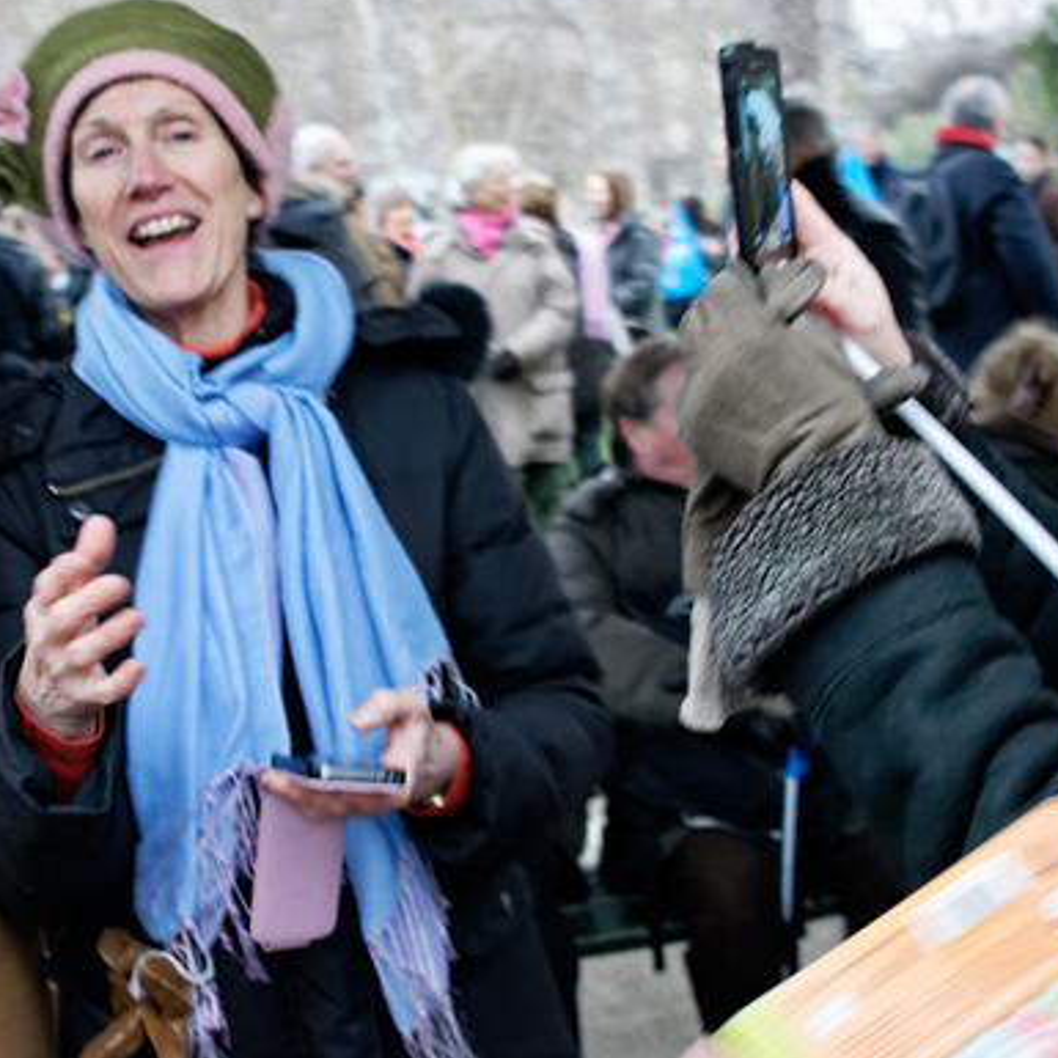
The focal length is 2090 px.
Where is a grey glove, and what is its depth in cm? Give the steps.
Pixel: (759, 394)
Edge pixels: (699, 589), (801, 259)
Apparent span = sqrt((801 - 699)**2 + (589 - 259)**2) = 345 px
Real span ~ 20.0 cm
Depth = focal length * real span / apparent span = 2090 * 20.0 / 345 = 121.2 cm
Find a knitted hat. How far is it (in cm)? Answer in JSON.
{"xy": [105, 64], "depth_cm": 175.0}
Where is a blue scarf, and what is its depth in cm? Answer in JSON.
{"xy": [232, 647], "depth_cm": 163.9}
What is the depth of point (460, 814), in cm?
161.8
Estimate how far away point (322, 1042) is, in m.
1.590
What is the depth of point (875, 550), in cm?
113.9
